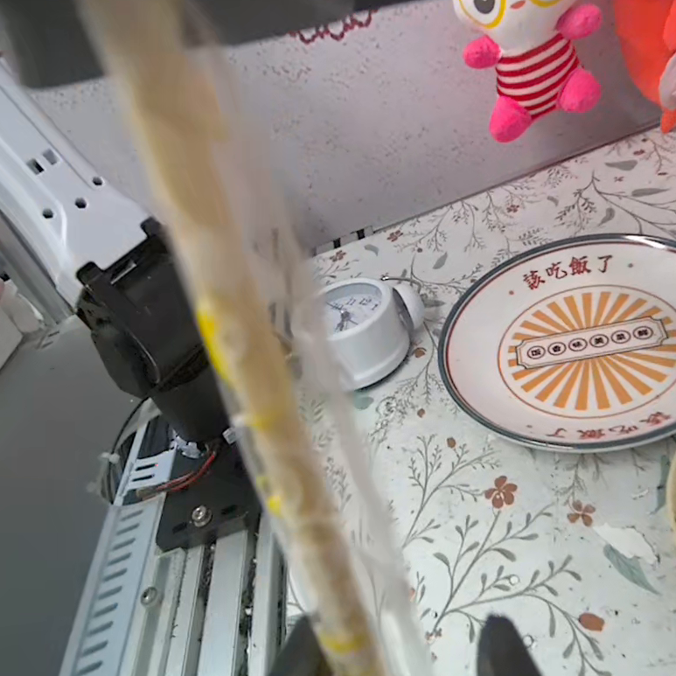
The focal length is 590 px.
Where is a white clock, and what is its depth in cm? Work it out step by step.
Pixel: (372, 313)
Opposite edges: (361, 278), (391, 373)
Apparent size = √((391 − 361)² + (373 − 278)²) = 100 px
Physical size ≈ 7.9 cm
Depth = focal length × physical size / apparent size = 590 × 7.9 / 100 = 46.6 cm
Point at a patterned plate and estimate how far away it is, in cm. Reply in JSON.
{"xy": [599, 338], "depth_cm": 40.1}
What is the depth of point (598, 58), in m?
0.596
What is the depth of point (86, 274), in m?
0.351
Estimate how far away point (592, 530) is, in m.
0.307
